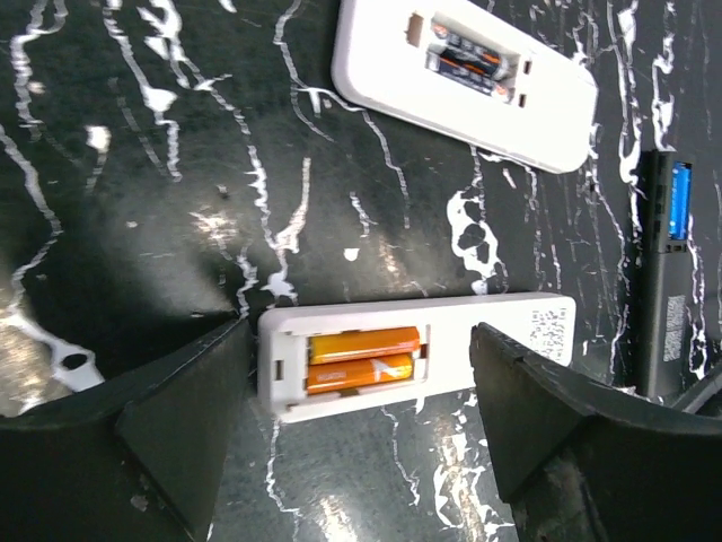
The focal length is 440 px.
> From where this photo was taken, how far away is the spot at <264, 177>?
15.1 cm
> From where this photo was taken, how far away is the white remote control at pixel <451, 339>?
17.4 cm
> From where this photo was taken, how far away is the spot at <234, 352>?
13.2 cm
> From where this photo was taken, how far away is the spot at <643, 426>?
6.3 cm
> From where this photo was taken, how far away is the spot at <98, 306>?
13.1 cm
